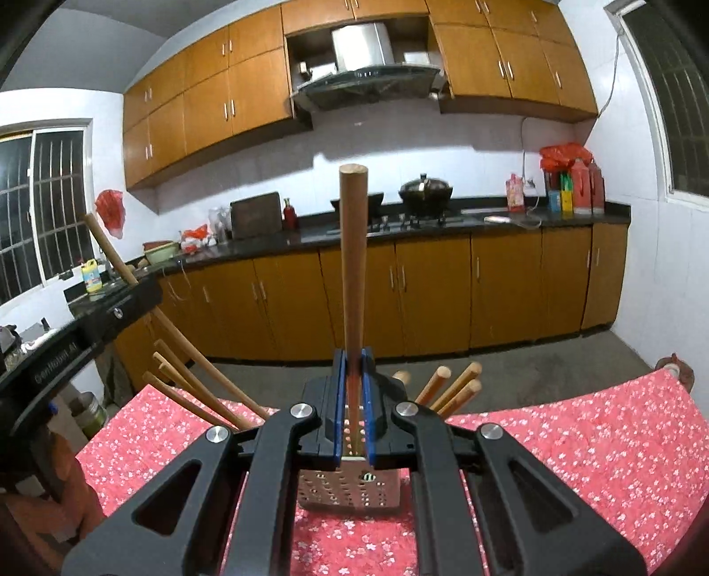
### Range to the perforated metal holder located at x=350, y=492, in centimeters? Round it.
22 cm

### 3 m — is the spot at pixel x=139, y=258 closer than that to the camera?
yes

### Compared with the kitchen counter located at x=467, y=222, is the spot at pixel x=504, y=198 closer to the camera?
no

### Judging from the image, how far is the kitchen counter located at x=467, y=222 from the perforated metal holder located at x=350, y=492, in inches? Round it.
51 in

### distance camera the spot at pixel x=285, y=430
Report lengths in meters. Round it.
0.07 m

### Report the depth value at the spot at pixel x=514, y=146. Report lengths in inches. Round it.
58 in

